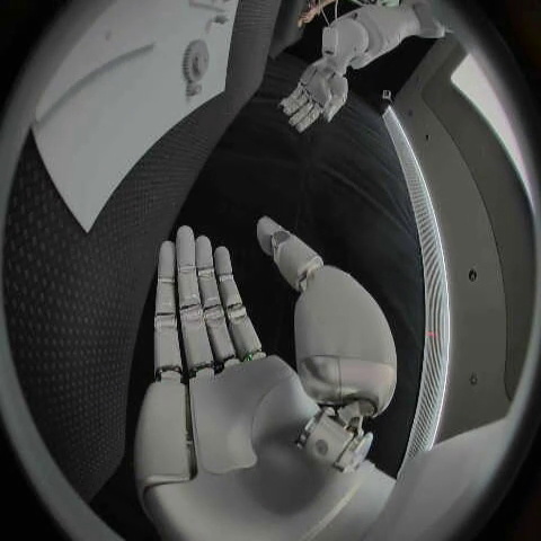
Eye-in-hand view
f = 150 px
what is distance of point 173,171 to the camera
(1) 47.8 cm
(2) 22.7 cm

2

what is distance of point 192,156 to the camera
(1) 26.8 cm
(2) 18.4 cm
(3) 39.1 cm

1

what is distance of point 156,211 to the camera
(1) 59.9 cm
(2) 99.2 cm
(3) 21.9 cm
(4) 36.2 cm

3

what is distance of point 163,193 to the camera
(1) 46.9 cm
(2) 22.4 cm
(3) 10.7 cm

2

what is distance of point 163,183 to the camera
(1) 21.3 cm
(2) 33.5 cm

1

